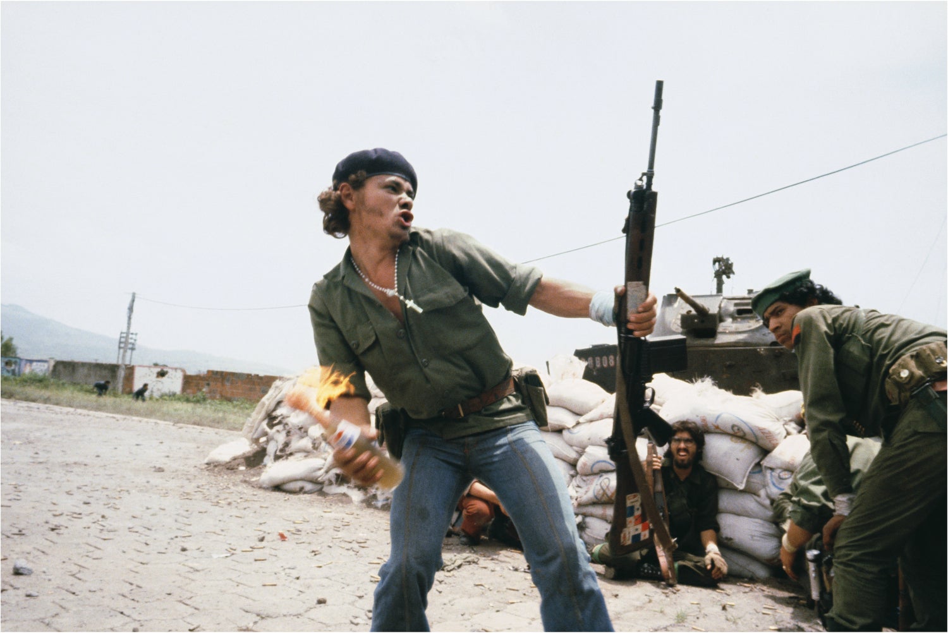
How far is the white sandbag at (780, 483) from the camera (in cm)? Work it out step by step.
Endpoints: (775, 468), (775, 499)
Physical span: about 21.4 cm
Span in the image = 499 - 468 = 31 px
Focal length: about 640 px
Depth = focal length * physical span / span in the image = 640 * 21.4 / 31 = 441.8 cm
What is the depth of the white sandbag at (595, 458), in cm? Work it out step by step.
Endpoints: (576, 463), (615, 463)
Physical span: about 30.0 cm
Span in the image = 615 - 576 = 39 px
Depth = focal length * physical span / span in the image = 640 * 30.0 / 39 = 492.3 cm
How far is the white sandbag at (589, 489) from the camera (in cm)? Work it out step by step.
Endpoints: (568, 489), (616, 485)
Physical span: about 36.8 cm
Span in the image = sqrt((616 - 568)^2 + (489 - 485)^2) = 48 px
Depth = focal length * physical span / span in the image = 640 * 36.8 / 48 = 490.7 cm
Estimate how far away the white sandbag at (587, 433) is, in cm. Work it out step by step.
Endpoints: (563, 437), (612, 427)
Physical span: about 40.8 cm
Span in the image = sqrt((612 - 563)^2 + (437 - 427)^2) = 50 px
Depth = focal length * physical span / span in the image = 640 * 40.8 / 50 = 522.2 cm
